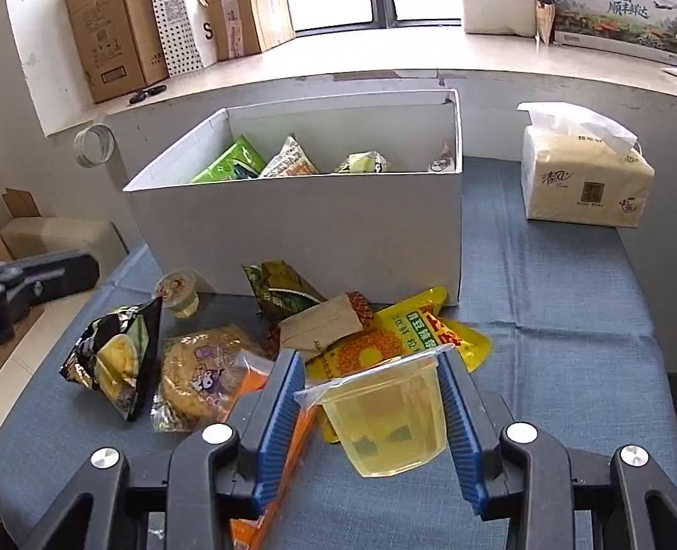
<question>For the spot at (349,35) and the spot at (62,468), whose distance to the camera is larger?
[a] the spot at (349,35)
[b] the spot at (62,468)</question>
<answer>[a]</answer>
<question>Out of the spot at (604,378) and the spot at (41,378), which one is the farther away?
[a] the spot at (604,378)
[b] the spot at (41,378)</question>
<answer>[b]</answer>
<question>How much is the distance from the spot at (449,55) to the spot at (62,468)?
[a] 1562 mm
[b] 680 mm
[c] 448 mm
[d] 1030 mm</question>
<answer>[b]</answer>
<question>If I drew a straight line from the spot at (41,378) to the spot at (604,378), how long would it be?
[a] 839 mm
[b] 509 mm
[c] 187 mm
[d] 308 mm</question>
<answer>[b]</answer>
